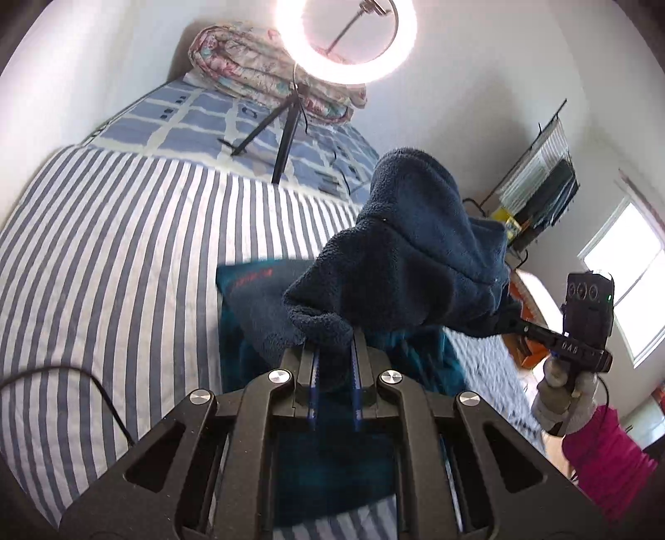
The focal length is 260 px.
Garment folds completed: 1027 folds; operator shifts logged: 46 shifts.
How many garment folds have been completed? 1027 folds
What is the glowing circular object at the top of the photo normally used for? Lighting
Which object has the greater depth, the spot at pixel x=138, y=143 or the spot at pixel x=503, y=168? spot at pixel x=503, y=168
Do you think the spot at pixel x=146, y=285 or the fleece near x=420, y=266 is closer to the camera? fleece near x=420, y=266
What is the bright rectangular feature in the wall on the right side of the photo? A window
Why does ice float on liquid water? Ice floats because it is less dense than liquid water.
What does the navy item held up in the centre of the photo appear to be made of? Soft fleece fabric
